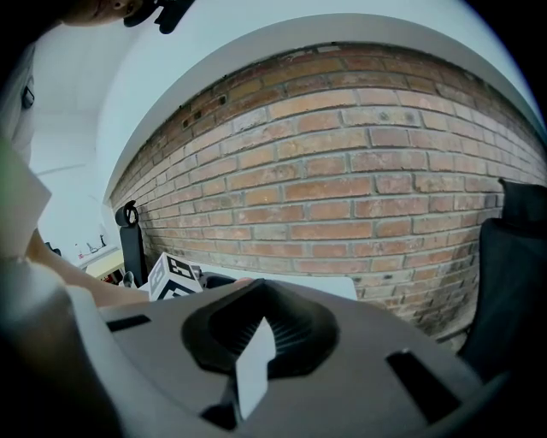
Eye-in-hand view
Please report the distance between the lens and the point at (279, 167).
13.0 in
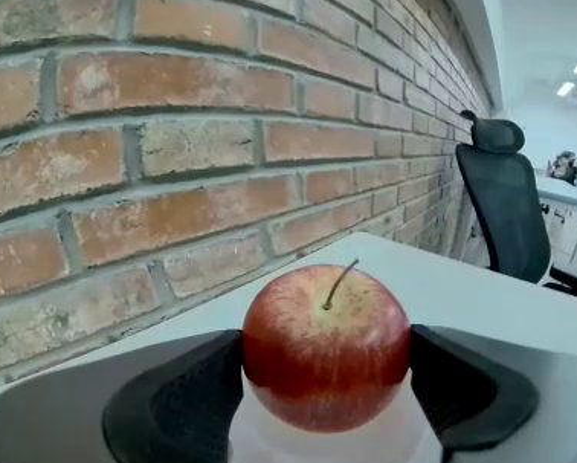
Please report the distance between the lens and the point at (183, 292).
8.6 in
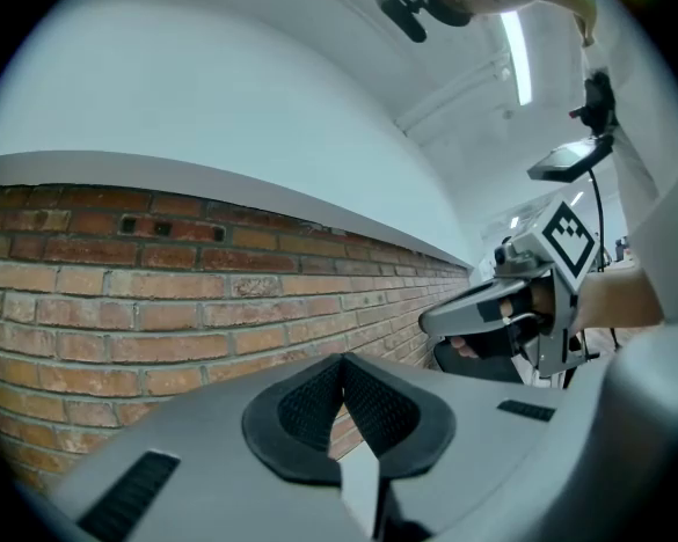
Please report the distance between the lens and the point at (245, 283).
13.5 in
